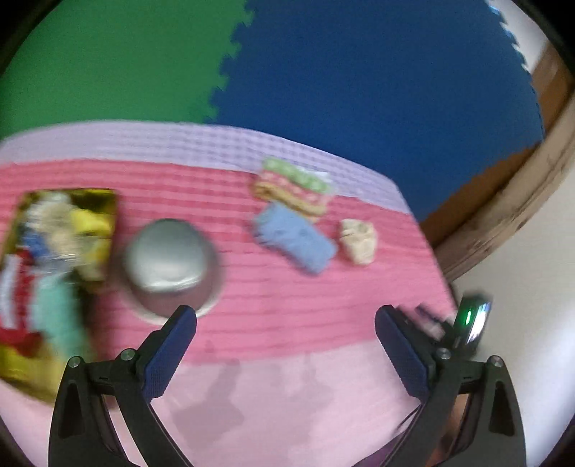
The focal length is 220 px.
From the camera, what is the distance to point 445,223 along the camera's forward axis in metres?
1.185

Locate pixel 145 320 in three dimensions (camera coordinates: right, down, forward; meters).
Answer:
(-0.148, 0.080, 0.190)

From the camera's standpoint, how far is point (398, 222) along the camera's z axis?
523mm

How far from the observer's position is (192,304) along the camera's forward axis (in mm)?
205

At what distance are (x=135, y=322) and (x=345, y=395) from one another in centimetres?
26.1

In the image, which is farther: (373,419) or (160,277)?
(373,419)

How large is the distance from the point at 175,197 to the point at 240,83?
10.71 inches

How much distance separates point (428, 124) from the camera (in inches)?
19.16

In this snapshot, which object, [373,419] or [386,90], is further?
[386,90]

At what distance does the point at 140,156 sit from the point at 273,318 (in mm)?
341

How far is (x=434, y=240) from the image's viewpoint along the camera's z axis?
1.352 metres

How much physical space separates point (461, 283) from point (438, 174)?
1.401 m

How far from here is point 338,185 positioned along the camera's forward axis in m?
0.484

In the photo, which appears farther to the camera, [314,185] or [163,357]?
[314,185]

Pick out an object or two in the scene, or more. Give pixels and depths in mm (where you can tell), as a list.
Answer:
- gold tin (21, 374)
- upturned steel bowl (169, 259): 199 mm
- teal scrunchie (59, 323)

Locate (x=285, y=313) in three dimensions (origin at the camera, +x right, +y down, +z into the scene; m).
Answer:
(-0.001, 0.084, 0.264)

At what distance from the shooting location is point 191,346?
0.197 m

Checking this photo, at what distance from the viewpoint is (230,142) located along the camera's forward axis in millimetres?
408
